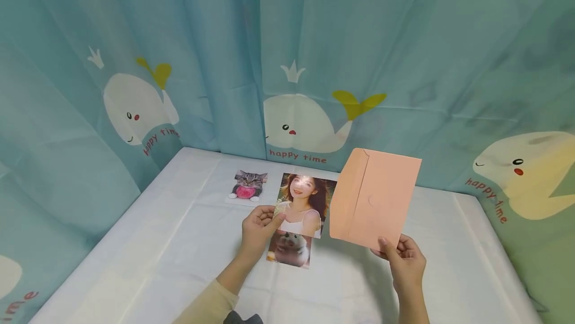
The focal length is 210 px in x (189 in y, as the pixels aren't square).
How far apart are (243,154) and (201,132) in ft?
0.50

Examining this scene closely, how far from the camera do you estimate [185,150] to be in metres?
0.75

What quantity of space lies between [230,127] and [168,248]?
373 mm

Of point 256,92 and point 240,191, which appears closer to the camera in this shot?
point 256,92

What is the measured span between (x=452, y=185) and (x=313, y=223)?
52.2 centimetres

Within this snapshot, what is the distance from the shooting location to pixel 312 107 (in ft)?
1.69

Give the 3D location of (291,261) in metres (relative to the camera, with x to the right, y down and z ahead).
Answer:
(0.008, 0.261, 0.495)

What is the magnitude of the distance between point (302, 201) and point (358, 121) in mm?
269

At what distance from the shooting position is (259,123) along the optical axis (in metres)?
0.60

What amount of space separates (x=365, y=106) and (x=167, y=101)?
21.39 inches

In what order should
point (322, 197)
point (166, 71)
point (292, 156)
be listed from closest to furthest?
1. point (322, 197)
2. point (166, 71)
3. point (292, 156)

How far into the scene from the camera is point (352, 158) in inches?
17.02

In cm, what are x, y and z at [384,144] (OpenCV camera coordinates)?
(26.0, -5.0, 57.2)

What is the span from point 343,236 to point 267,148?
14.07 inches

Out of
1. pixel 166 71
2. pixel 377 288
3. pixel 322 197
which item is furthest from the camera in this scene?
pixel 166 71

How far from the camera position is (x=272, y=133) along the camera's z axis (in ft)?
1.99

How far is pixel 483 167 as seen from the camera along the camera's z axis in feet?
1.98

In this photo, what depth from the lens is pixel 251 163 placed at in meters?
0.72

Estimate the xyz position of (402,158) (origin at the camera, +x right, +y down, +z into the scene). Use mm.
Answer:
(225, -6, 415)

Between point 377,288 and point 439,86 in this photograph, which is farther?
point 377,288

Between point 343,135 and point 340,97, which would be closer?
point 340,97

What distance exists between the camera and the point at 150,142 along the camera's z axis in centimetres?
69.6

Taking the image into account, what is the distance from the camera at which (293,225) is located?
41.6 cm
